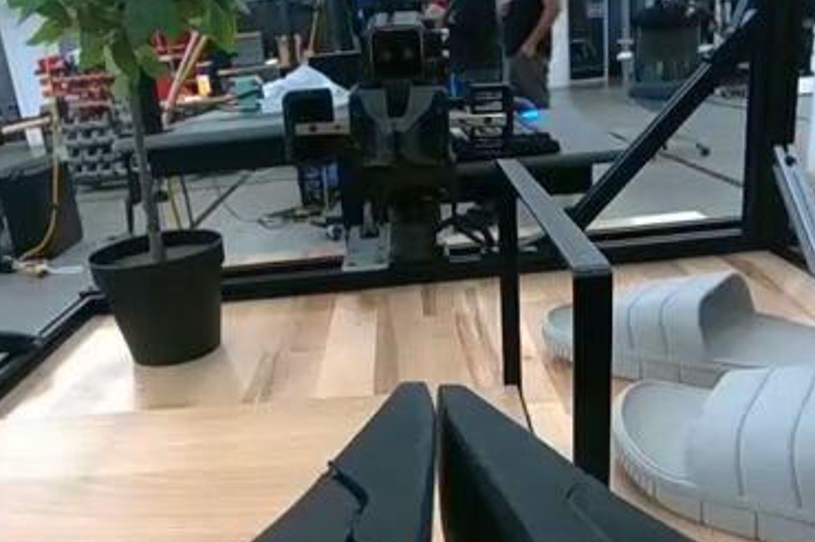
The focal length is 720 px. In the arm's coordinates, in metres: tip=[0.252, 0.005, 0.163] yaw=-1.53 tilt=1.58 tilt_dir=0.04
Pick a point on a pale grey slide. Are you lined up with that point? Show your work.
Pale grey slide: pixel (692, 329)
Where the gripper would land if lowered vertically: below the image
Offset right in the image ≈ 0.185 m
Offset up in the image ≈ 0.335 m
Image right, in the arm's axes = (cos(yaw), sin(yaw)) = (cos(-1.53), sin(-1.53)) = (0.041, -0.999)
Image up, in the arm's axes = (-sin(yaw), cos(yaw)) = (0.999, 0.041)
Move = offset right * image right + offset up * image up = 0.185 * (0.041, -0.999) + 0.335 * (0.999, 0.041) = (0.342, -0.171) m
Goal = tip + move = (0.252, 0.005) + (0.342, -0.171) = (0.594, -0.166) m
Distance to move = sqrt(0.342^2 + (-0.171)^2) = 0.382 m
Lined up (within 0.02 m)? 0.382 >= 0.02, so no
